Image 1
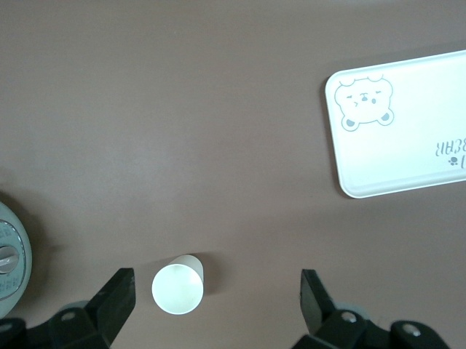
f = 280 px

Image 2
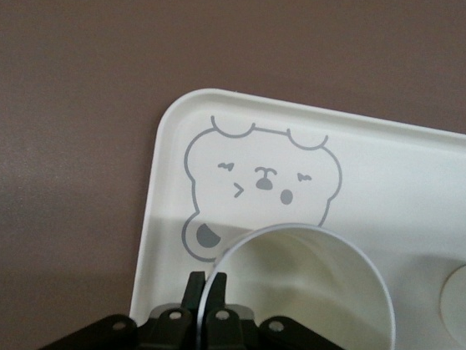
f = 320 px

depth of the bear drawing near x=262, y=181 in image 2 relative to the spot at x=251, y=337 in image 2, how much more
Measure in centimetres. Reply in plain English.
9.6 cm behind.
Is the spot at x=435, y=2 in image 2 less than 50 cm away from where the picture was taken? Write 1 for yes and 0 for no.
1
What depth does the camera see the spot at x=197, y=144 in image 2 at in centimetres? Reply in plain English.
About 20.3 cm from the camera.
